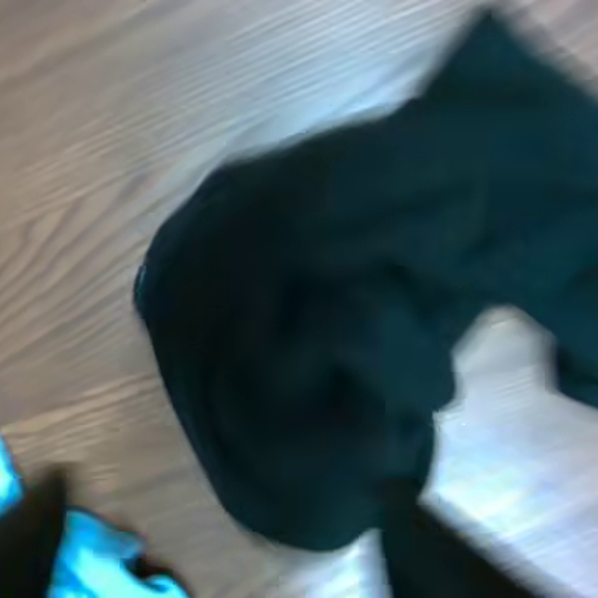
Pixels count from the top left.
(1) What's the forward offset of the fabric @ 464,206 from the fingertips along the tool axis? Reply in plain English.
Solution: 228 millimeters or so.
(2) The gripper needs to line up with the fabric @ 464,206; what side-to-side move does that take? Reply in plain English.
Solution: Maybe 135 millimeters to the right.
